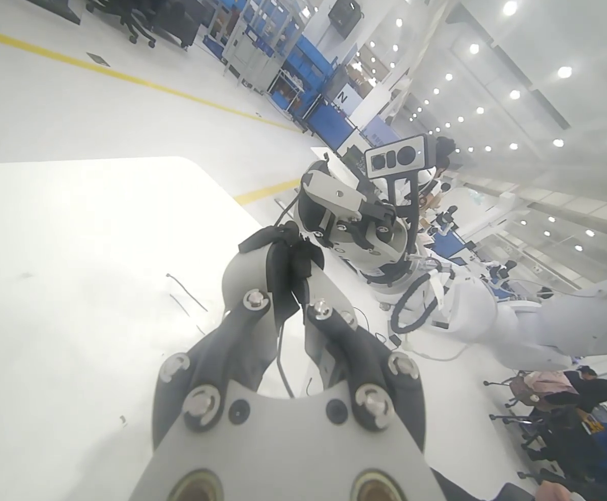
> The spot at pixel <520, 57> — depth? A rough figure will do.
4.0 m
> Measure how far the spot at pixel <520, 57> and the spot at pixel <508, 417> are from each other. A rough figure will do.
5.5 m
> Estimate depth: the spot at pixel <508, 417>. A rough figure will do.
2.8 m
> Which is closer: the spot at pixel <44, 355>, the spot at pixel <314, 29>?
The spot at pixel <44, 355>
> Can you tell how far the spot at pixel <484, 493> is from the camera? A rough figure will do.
1.8 m
